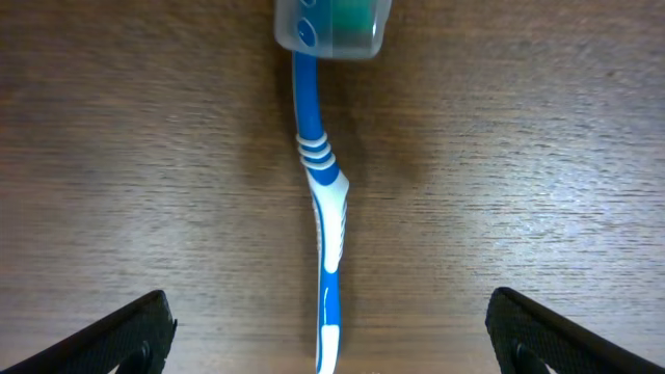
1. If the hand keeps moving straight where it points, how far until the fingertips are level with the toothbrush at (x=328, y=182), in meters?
About 0.016 m.
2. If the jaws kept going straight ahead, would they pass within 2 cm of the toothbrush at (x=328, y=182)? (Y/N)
N
